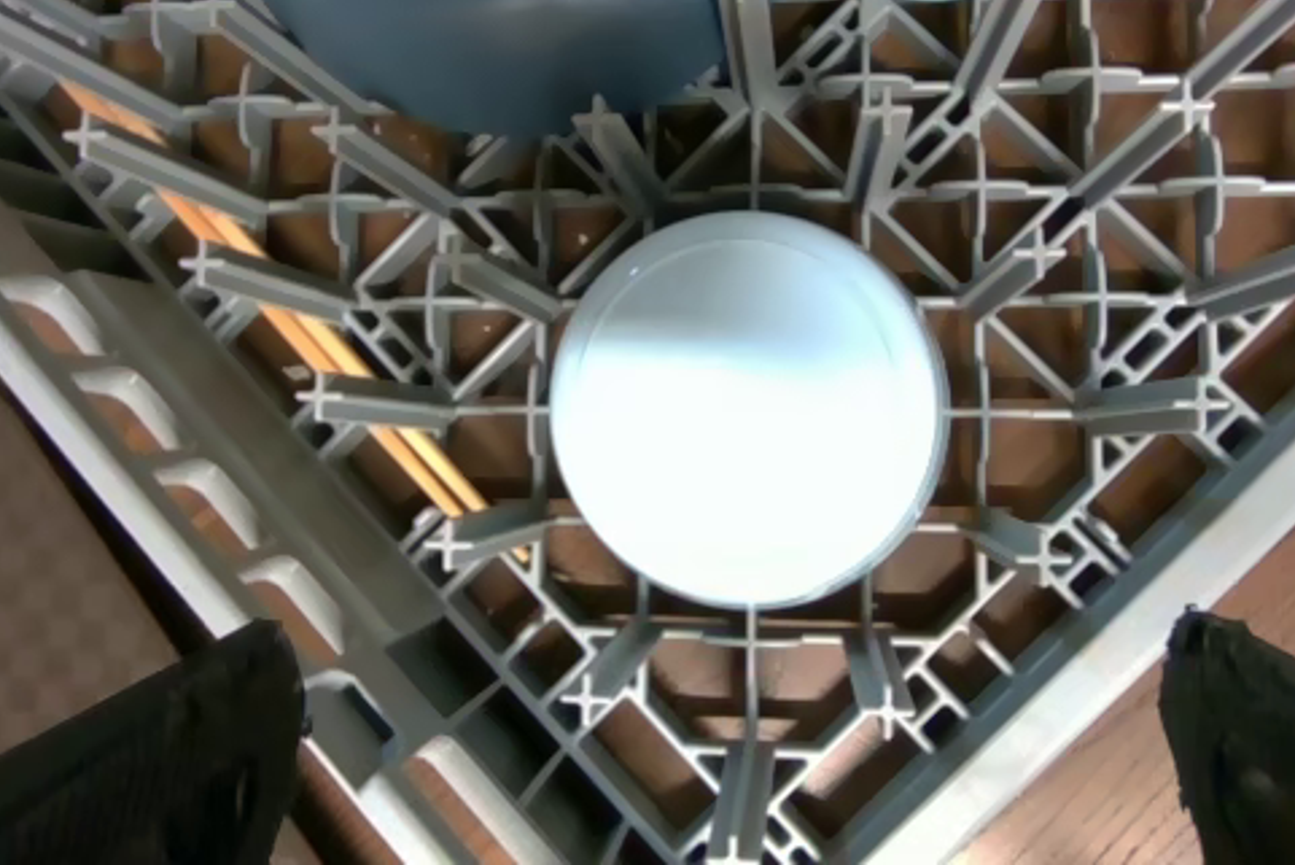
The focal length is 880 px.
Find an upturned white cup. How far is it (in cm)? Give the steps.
Position in the image: (749, 408)
Edges: (550, 409), (946, 409)
Size in pixels = 946 − 550 = 396 px
True size ≈ 10.1 cm
Distance from the camera = focal length × true size ÷ size in pixels = 880 × 10.1 ÷ 396 = 22.4 cm
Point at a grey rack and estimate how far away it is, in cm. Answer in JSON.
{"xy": [130, 381], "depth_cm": 26.6}
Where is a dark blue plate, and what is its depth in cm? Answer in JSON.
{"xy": [507, 4], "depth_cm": 22.9}
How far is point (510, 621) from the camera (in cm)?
31.0
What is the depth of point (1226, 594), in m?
0.290
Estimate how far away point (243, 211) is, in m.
0.312
